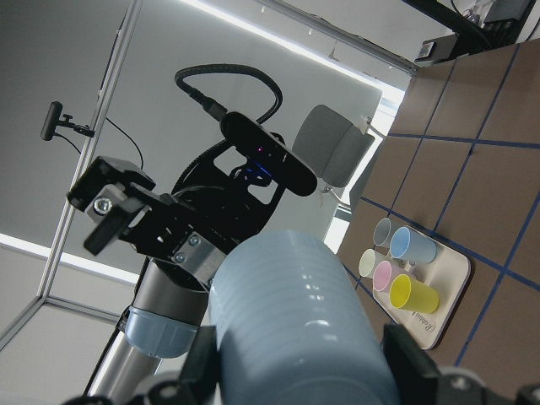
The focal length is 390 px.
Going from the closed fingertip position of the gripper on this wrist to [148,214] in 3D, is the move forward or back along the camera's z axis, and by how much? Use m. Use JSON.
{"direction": "forward", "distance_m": 0.057}

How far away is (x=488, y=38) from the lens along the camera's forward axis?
1.058 meters

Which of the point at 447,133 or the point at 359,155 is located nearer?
the point at 447,133

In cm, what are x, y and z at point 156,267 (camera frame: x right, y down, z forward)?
(-11.7, 6.7, 40.0)

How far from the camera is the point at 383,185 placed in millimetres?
1279

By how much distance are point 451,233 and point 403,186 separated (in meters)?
0.291

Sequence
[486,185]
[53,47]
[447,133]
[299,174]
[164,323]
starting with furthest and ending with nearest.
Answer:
[53,47]
[447,133]
[486,185]
[164,323]
[299,174]

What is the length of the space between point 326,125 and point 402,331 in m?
2.281

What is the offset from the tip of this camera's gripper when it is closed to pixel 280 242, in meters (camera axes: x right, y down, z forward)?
(-0.008, -0.040, 0.011)

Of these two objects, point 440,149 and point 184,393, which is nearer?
point 184,393

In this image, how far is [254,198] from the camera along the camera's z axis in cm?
28.8

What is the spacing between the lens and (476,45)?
3.574ft

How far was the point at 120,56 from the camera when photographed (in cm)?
122.7

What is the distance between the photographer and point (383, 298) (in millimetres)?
1057

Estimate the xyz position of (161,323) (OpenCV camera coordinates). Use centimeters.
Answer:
(-11.1, 12.2, 39.6)

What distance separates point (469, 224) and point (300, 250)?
2.610 feet

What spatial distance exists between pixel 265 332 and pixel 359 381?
32 millimetres

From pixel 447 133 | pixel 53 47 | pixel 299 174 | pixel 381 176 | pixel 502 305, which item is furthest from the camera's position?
pixel 53 47

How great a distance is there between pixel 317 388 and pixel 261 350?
20 millimetres

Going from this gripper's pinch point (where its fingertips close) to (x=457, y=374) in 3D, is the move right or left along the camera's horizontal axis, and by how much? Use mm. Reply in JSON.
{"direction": "right", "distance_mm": 41}

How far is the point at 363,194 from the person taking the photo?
140.3 centimetres

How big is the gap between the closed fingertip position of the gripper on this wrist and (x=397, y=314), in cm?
89.4

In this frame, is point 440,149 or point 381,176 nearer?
point 440,149

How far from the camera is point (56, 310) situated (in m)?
1.634

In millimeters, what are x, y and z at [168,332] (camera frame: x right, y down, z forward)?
(-105, 131, 397)

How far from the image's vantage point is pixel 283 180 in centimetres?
30.0
